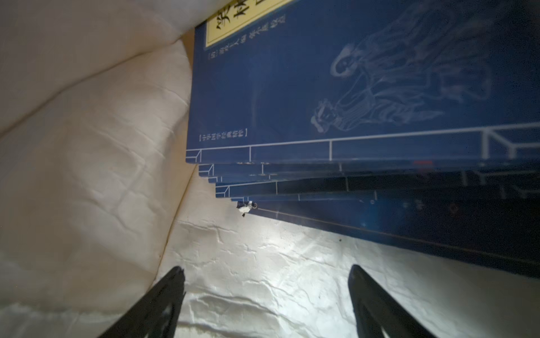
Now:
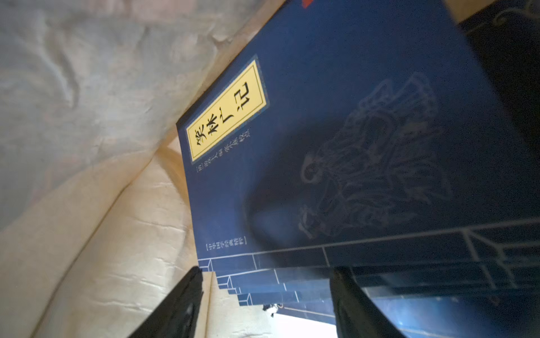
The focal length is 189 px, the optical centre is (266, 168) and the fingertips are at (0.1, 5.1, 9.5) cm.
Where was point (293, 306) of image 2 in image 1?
[268, 205]
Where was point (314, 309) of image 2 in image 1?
[288, 209]
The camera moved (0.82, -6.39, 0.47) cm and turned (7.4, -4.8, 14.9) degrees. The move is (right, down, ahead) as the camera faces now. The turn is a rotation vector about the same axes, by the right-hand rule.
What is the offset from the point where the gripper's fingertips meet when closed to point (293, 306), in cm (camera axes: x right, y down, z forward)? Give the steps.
Match in image 1: (268, 205)
Lens distortion: small, but non-square pixels can throw off triangulation
Depth ≈ 16.8 cm
Right of the camera ≈ 2.4 cm
Down from the camera ≈ 11.4 cm
From the fingertips = (right, down, depth) − fingertips = (2.4, 11.4, 16.8) − (0.1, 5.1, 9.5) = (2.3, 6.3, 7.3) cm
Would the fingertips close on that exact spot? no
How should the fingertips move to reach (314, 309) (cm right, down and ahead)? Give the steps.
Match in image 1: (288, 209)
Lens distortion: small
Corrected for the turn = (288, 209) rotated by (-7.4, 4.8, -14.9) degrees = (319, 226)
Shift in y = 226 − 309 = -83 px
Pixels from centre = 226 − 168 = 58 px
Depth = (focal length × move down − pixels from centre × move ahead) / shift = (189 × (-6.39) − 58 × 0.47) / (-83) = (-1207.71 − 27.26) / (-83) = -1234.97 / (-83) = 14.9 cm
Right of the camera ≈ 3.8 cm
Down from the camera ≈ 10.3 cm
From the fingertips = (right, down, depth) − fingertips = (3.8, 10.3, 14.9) − (0.1, 5.1, 9.5) = (3.7, 5.2, 5.4) cm
Would the fingertips close on that exact spot? no
